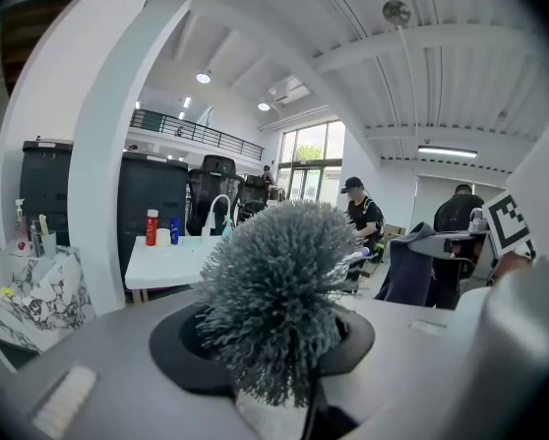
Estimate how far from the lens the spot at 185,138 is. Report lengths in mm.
4522 mm

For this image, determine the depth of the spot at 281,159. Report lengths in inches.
263.5 in

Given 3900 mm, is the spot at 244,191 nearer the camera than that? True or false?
true

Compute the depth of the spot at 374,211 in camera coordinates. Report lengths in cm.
156.1 cm

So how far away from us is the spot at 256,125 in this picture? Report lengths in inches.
252.4 in

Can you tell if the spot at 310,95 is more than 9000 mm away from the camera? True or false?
false

